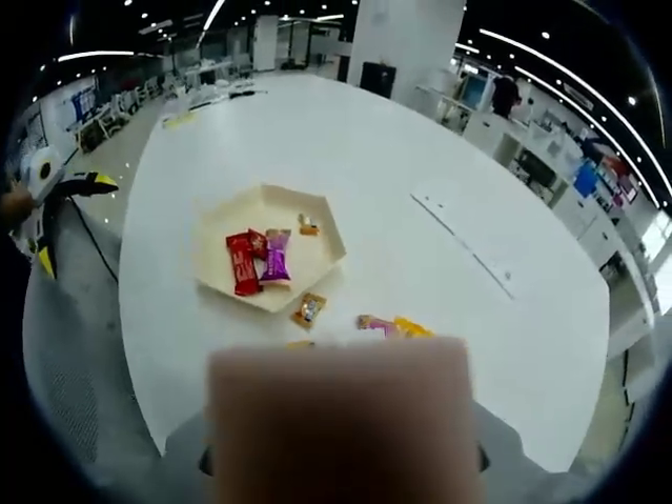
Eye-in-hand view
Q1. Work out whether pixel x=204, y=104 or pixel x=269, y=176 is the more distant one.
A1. Pixel x=204, y=104

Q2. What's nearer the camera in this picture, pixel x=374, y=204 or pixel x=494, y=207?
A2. Pixel x=374, y=204

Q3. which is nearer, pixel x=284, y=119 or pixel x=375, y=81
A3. Pixel x=284, y=119

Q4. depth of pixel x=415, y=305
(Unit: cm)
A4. 27.8 cm

